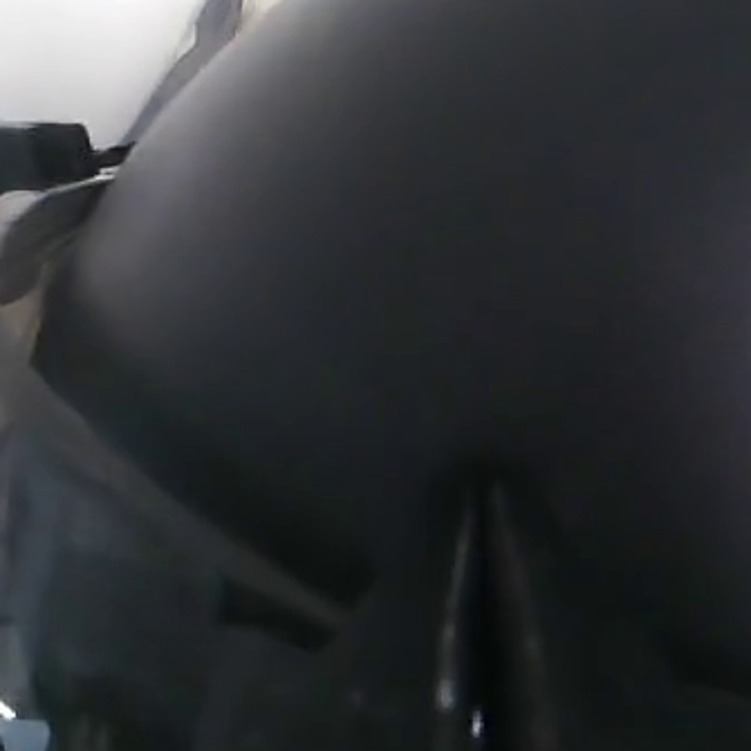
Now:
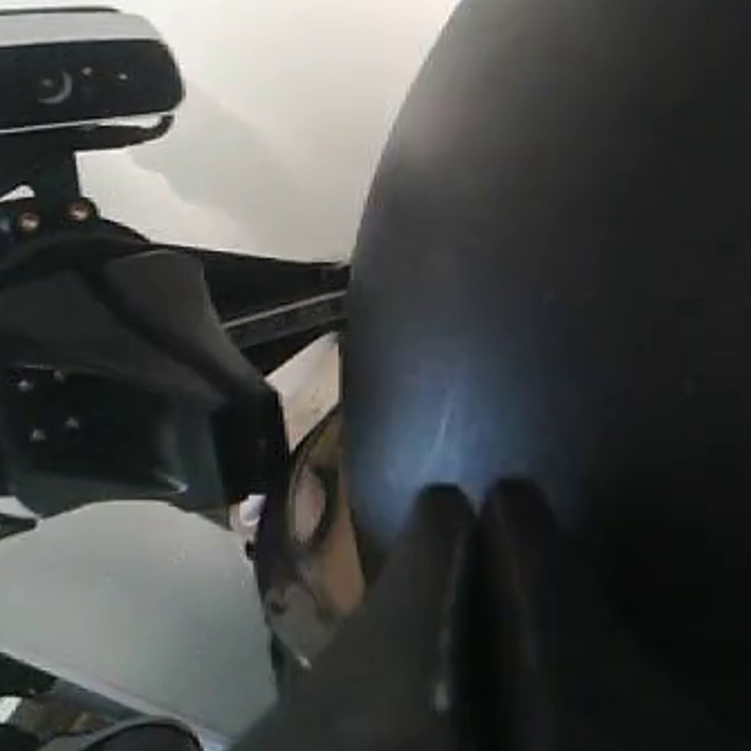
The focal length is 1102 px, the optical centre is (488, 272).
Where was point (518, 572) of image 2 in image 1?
on the gripper
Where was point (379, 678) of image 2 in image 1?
on the gripper
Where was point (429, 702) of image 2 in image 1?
on the gripper
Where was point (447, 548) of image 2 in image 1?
on the gripper
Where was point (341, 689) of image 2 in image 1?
on the gripper
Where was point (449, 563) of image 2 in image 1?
on the gripper
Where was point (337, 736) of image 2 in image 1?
on the gripper
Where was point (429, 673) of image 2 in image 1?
on the gripper
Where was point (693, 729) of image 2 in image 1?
on the gripper
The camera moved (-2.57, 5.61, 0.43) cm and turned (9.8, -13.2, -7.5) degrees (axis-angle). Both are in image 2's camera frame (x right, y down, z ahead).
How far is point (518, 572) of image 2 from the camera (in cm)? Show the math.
In image 1: it moves with the camera, so can't triangulate
Depth ≈ 9.6 cm
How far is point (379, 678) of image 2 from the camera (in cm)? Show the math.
In image 1: it moves with the camera, so can't triangulate
Depth ≈ 7.9 cm
